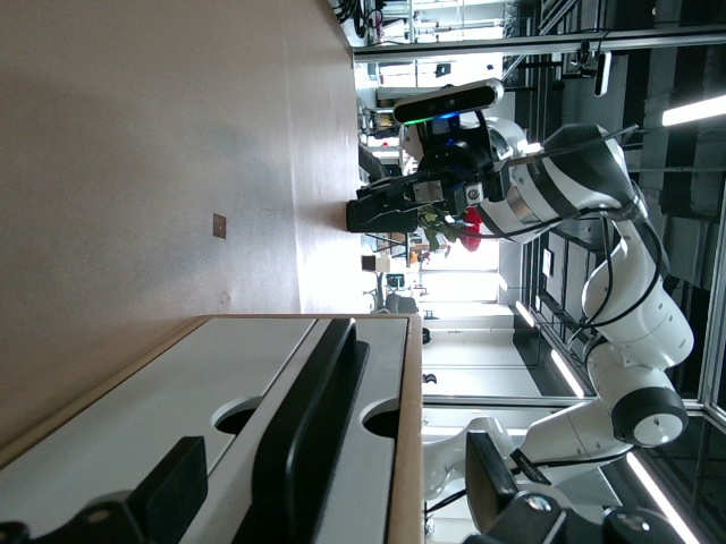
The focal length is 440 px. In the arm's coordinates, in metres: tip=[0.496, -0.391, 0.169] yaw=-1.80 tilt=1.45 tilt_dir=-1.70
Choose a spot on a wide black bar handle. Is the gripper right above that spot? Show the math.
Wide black bar handle: pixel (301, 442)
Where the gripper would land: (300, 441)
Offset right in the picture ≈ -0.001 m
Offset up in the picture ≈ 0.000 m
Picture right, in the arm's axes = (cos(yaw), sin(yaw)) = (cos(-1.80), sin(-1.80)) = (-0.227, -0.974)
Picture up, in the arm's axes = (-sin(yaw), cos(yaw)) = (0.974, -0.227)
Move = offset right × picture right + offset up × picture up = -0.001 × (-0.227, -0.974) + 0.000 × (0.974, -0.227) = (0.000, 0.001) m
New position = tip + move = (0.496, -0.391) + (0.000, 0.001) = (0.496, -0.390) m
Distance to move = √(0.000² + 0.001²) = 0.001 m
Lined up (within 0.02 m)? 0.001 < 0.02, so yes
